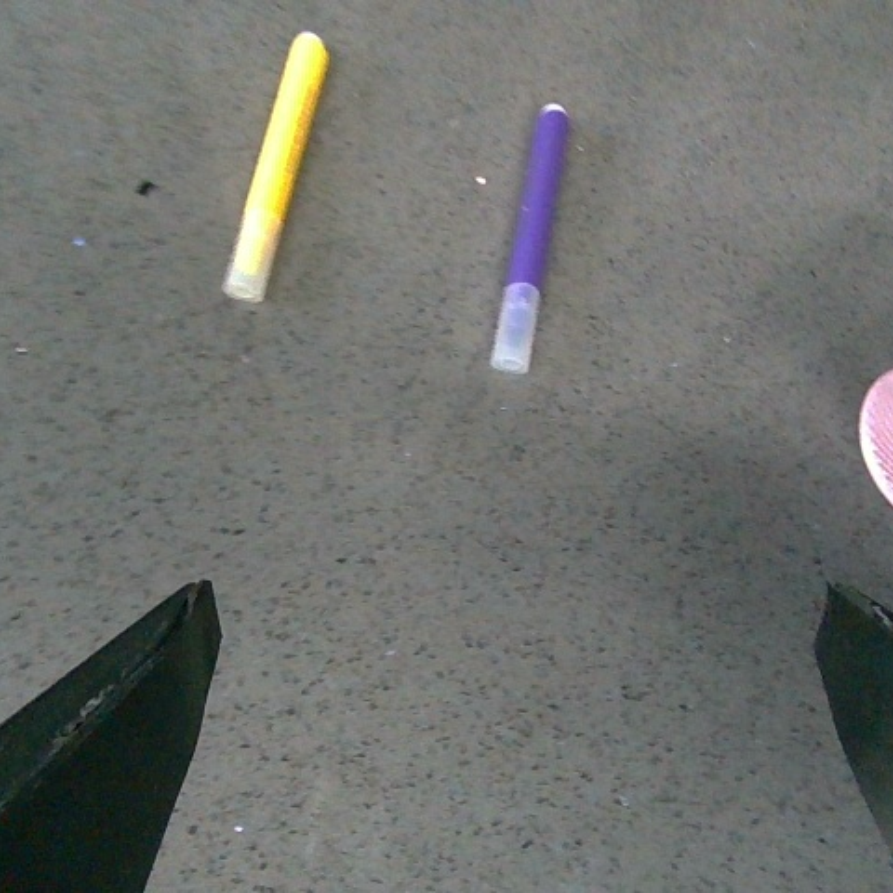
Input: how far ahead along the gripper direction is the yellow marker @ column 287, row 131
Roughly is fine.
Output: About 27cm, forward only.
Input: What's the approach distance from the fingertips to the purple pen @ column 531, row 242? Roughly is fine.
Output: 24cm from the fingertips.
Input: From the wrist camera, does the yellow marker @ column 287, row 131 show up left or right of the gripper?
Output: Left, as far as I can tell.
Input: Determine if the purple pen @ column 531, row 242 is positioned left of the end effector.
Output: No.
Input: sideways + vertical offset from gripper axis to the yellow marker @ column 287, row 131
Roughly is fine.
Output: You'd move 7cm left and 3cm up.
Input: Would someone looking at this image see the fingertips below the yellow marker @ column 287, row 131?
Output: Yes.
